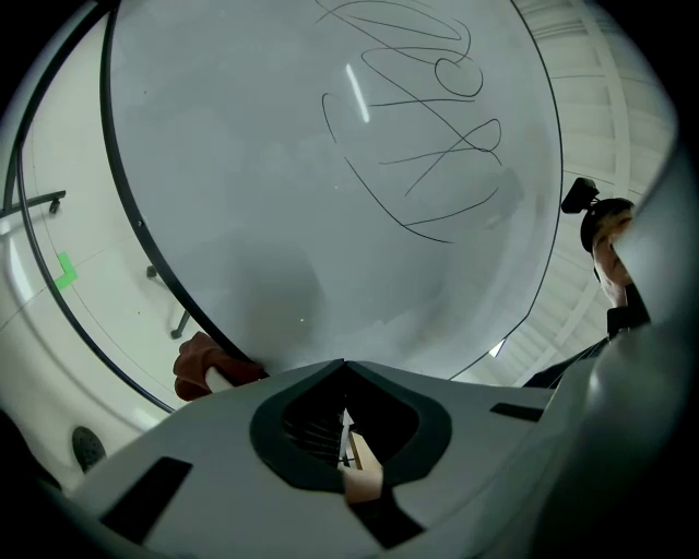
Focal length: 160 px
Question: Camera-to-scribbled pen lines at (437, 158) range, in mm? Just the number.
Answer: 140

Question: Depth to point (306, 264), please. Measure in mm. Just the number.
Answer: 165

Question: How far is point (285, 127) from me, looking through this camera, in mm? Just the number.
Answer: 103

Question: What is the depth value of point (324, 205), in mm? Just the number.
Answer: 142

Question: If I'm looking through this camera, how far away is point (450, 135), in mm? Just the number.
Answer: 130

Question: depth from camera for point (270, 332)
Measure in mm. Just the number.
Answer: 198

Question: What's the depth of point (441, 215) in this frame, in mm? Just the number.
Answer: 173

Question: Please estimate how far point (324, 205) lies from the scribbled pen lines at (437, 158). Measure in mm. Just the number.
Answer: 130

